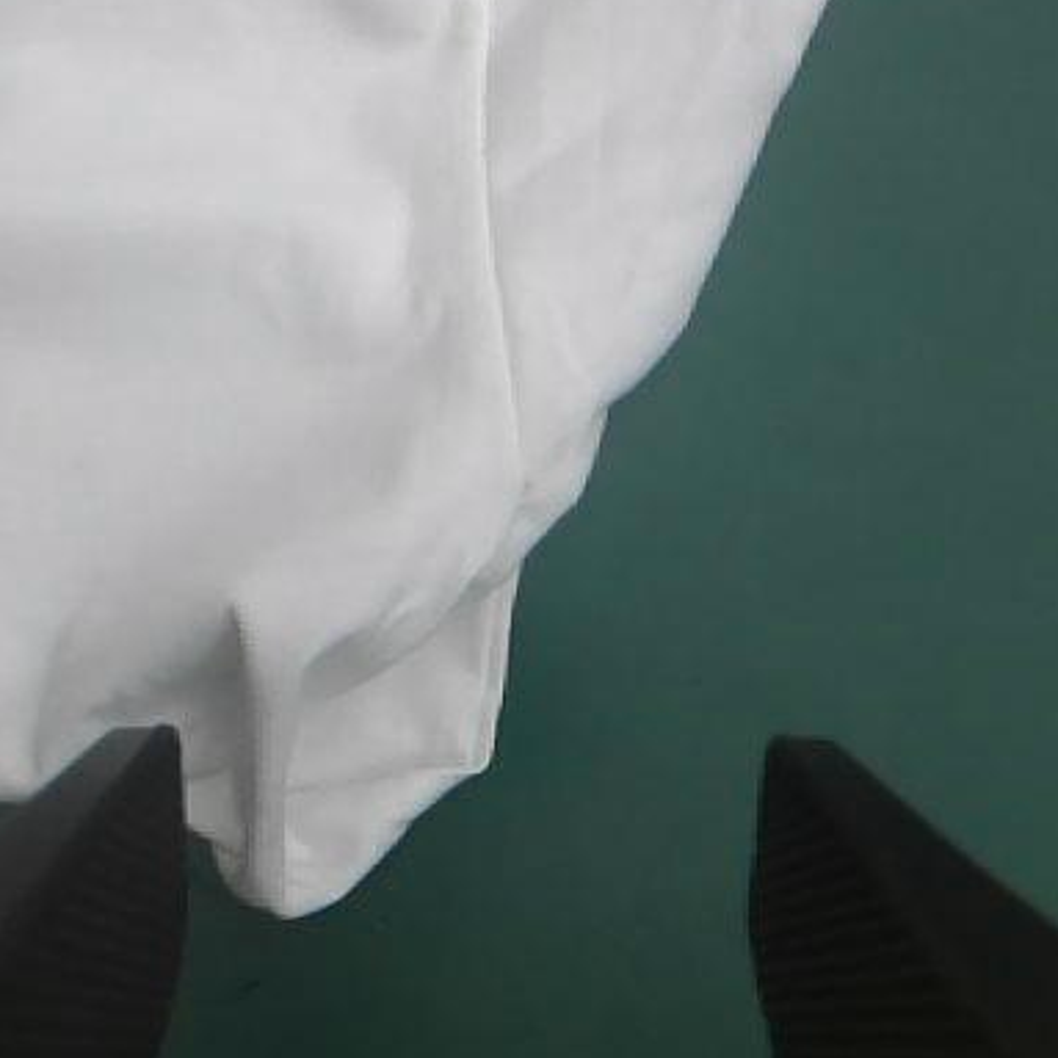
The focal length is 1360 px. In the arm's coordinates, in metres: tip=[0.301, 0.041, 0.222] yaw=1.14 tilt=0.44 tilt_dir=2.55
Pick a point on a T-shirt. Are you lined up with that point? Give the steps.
T-shirt: pixel (122, 285)
Going straight down, the gripper lands at: (407, 695)
Gap right in the picture ≈ -0.053 m
Gap up in the picture ≈ 0.072 m
Picture right, in the arm's axes = (cos(yaw), sin(yaw)) = (cos(1.14), sin(1.14)) = (0.418, 0.909)
Picture up, in the arm's axes = (-sin(yaw), cos(yaw)) = (-0.909, 0.418)
Move = gap right * picture right + gap up * picture up = -0.053 * (0.418, 0.909) + 0.072 * (-0.909, 0.418) = (-0.088, -0.018) m
Target = tip + move = (0.301, 0.041) + (-0.088, -0.018) = (0.213, 0.023) m
Distance to move = sqrt((-0.088)^2 + (-0.018)^2) = 0.090 m
Lined up (within 0.02 m)? 0.090 >= 0.02, so no
